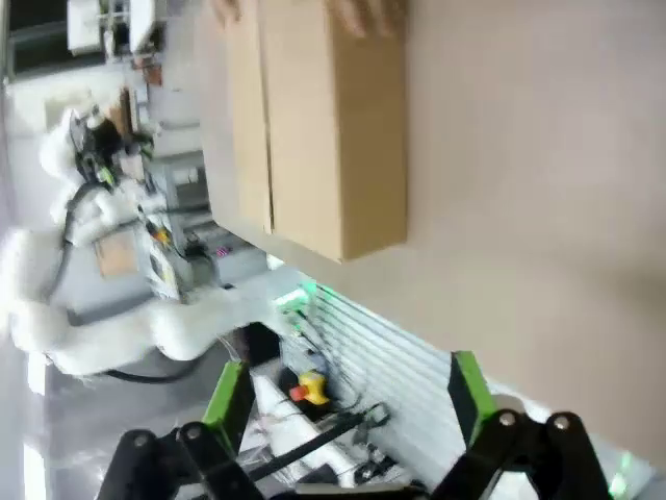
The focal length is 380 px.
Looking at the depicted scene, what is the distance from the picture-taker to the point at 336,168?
1.164 feet

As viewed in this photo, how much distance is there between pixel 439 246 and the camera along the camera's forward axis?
1.342ft

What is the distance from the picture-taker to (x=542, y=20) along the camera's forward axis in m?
0.235

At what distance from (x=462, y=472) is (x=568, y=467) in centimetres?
2.8

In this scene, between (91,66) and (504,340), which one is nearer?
(504,340)

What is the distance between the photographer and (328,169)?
36.2cm

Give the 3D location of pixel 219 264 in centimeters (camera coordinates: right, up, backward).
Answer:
(-77.2, -3.4, -244.6)

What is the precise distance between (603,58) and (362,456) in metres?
0.938

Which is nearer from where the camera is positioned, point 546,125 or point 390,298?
point 546,125

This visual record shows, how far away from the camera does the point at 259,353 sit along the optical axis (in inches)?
90.10

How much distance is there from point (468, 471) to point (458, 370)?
0.171ft

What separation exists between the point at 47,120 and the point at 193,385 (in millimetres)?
3868

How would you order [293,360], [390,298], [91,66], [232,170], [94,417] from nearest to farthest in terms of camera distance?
[390,298]
[232,170]
[293,360]
[94,417]
[91,66]

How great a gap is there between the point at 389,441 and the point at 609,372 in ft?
2.161

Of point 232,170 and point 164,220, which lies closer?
point 232,170

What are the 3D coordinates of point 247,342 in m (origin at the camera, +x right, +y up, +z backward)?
(-0.528, -0.506, -2.208)

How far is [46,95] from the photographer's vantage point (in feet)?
11.455

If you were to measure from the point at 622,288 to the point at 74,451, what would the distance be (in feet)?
13.218

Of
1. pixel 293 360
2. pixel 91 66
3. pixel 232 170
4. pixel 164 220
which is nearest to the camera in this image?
pixel 232 170

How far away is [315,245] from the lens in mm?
413

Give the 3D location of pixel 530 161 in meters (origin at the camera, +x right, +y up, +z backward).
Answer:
(0.174, 0.086, -0.295)

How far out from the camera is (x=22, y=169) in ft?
11.695

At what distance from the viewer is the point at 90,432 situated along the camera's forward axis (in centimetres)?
285.3
